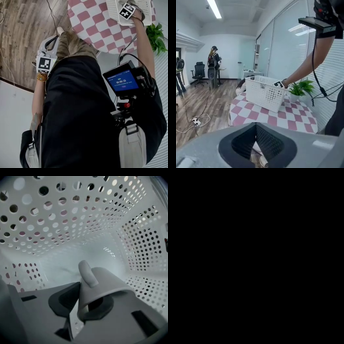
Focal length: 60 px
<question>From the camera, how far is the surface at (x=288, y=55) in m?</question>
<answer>1.03 m</answer>
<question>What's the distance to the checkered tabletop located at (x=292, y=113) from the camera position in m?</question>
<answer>0.50 m</answer>
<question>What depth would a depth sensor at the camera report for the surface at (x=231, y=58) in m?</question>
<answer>3.31 m</answer>
